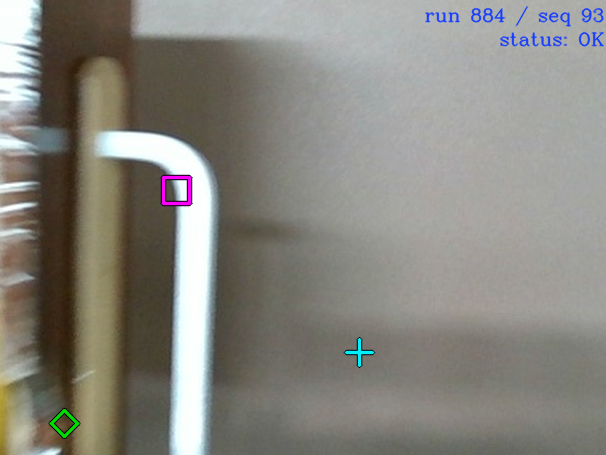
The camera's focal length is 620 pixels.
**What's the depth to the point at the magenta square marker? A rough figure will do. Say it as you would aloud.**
Thirty-three centimetres.

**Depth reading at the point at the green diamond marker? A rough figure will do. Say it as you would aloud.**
Seventeen centimetres.

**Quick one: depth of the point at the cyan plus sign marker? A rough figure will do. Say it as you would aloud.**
Thirty-two centimetres.

